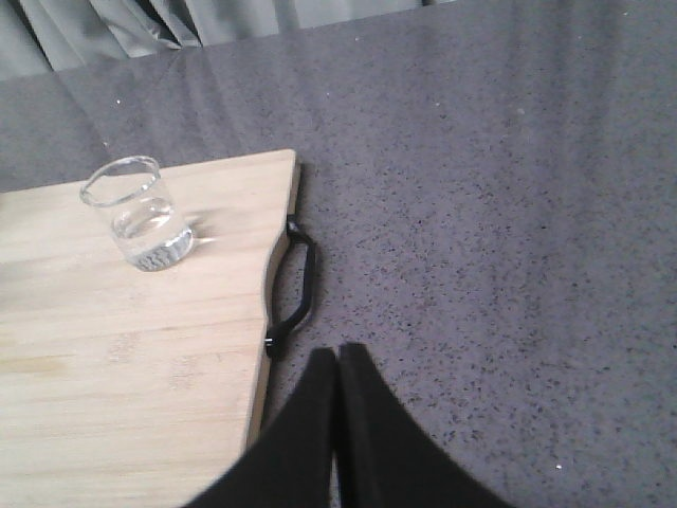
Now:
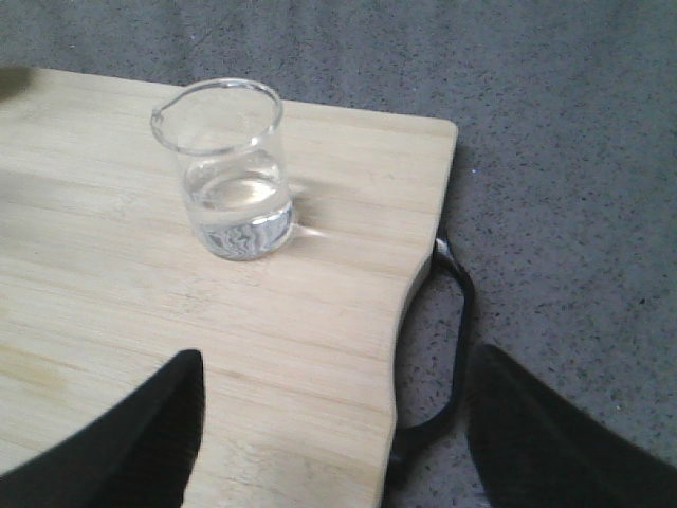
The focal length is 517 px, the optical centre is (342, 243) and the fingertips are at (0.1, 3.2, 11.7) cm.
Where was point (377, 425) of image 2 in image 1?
[256, 325]
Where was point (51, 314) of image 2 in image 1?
[46, 334]
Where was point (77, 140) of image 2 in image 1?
[35, 232]
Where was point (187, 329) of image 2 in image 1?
[135, 315]
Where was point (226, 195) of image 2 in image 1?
[142, 229]
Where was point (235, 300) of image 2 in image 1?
[162, 291]
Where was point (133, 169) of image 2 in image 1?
[80, 238]
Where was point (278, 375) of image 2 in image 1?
[195, 320]
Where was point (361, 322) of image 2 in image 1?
[242, 279]
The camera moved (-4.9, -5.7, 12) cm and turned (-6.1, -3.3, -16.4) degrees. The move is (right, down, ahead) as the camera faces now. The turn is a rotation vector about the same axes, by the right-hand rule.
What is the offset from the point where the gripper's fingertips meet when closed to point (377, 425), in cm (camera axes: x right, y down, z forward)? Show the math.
Same point in image 1: (256, 325)
Lens distortion: small
With the camera's turn undone = (256, 325) rotated by (6.1, 3.3, 16.4) degrees = (275, 247)
Parallax in y = 247 - 425 = -178 px
Pixels from centre = 247 - 243 = 4 px
Depth = (focal length * move down - pixels from centre * move ahead) / parallax = (517 * (-5.7) - 4 * 12) / (-178) = (-2946.9 - 48) / (-178) = -2994.9 / (-178) = 16.8 cm
Right of the camera = (x - centre x) * depth / focal length = (377 - 342) * 16.8 / 517 = 1.1 cm
Down from the camera = (y - centre y) * depth / focal length = (425 - 243) * 16.8 / 517 = 5.9 cm
From the fingertips = (right, down, depth) - fingertips = (1.1, 5.9, 16.8) - (0.1, 3.2, 11.7) = (1.0, 2.7, 5.1) cm
Between the fingers? no
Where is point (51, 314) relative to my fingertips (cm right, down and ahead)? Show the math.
Same point in image 1: (46, 334)
Lens distortion: small
With the camera's turn undone = (46, 334) rotated by (6.1, 3.3, 16.4) degrees = (80, 197)
Parallax in y = 197 - 314 = -117 px
Pixels from centre = 197 - 243 = -46 px
Depth = (focal length * move down - pixels from centre * move ahead) / parallax = (517 * (-5.7) - (-46) * 12) / (-117) = (-2946.9 - (-552)) / (-117) = -2394.9 / (-117) = 20.5 cm
Right of the camera = (x - centre x) * depth / focal length = (51 - 342) * 20.5 / 517 = -11.5 cm
Down from the camera = (y - centre y) * depth / focal length = (314 - 243) * 20.5 / 517 = 2.8 cm
From the fingertips = (right, down, depth) - fingertips = (-11.5, 2.8, 20.5) - (0.1, 3.2, 11.7) = (-11.6, -0.4, 8.8) cm
Between the fingers? no
